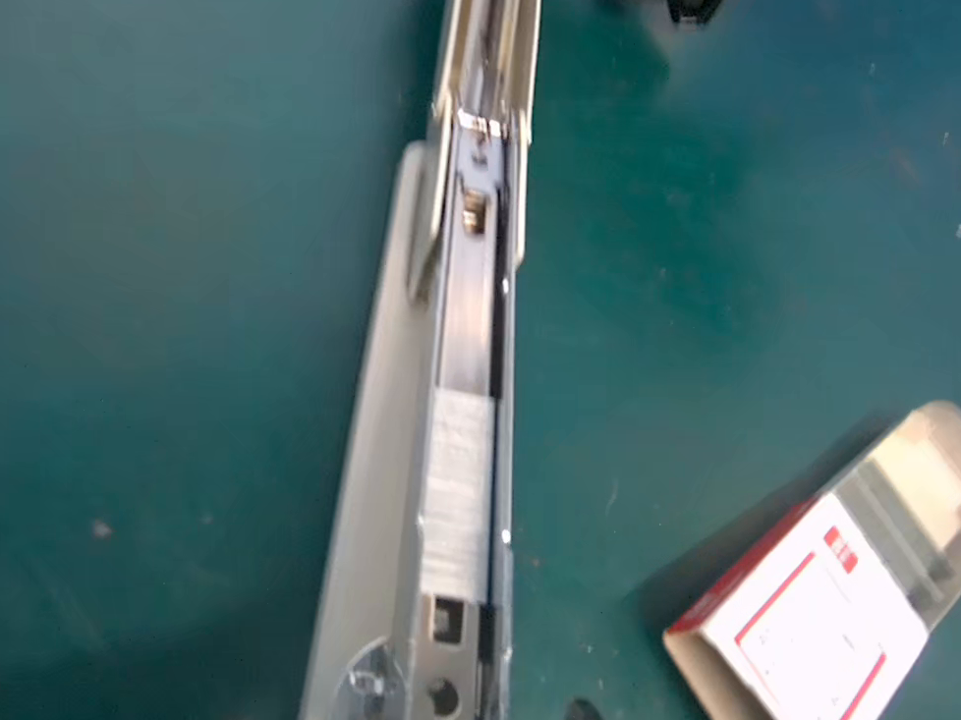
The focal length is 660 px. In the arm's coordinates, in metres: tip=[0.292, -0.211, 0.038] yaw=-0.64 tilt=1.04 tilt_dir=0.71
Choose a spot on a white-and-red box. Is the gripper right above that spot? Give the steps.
White-and-red box: pixel (802, 646)
Spot straight below the gripper: (389, 718)
Offset right in the image ~ 0.097 m
Offset up in the image ~ 0.014 m
Image right, in the arm's axes = (cos(yaw), sin(yaw)) = (cos(-0.64), sin(-0.64)) = (0.802, -0.597)
Image up, in the arm's axes = (-sin(yaw), cos(yaw)) = (0.597, 0.802)
Move = offset right * image right + offset up * image up = 0.097 * (0.802, -0.597) + 0.014 * (0.597, 0.802) = (0.086, -0.047) m
New position = tip + move = (0.292, -0.211) + (0.086, -0.047) = (0.378, -0.258) m
Length of the move = sqrt(0.086**2 + (-0.047)**2) = 0.098 m
Lined up (within 0.02 m)? 0.098 >= 0.02, so no
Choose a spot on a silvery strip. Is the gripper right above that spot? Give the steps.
Silvery strip: pixel (455, 494)
Spot straight below the gripper: (389, 718)
Offset right in the image ~ 0.010 m
Offset up in the image ~ 0.031 m
Image right, in the arm's axes = (cos(yaw), sin(yaw)) = (cos(-0.64), sin(-0.64)) = (0.802, -0.597)
Image up, in the arm's axes = (-sin(yaw), cos(yaw)) = (0.597, 0.802)
Move = offset right * image right + offset up * image up = 0.010 * (0.802, -0.597) + 0.031 * (0.597, 0.802) = (0.027, 0.019) m
New position = tip + move = (0.292, -0.211) + (0.027, 0.019) = (0.319, -0.192) m
Length of the move = sqrt(0.027**2 + 0.019**2) = 0.033 m
Lined up (within 0.02 m)? 0.033 >= 0.02, so no
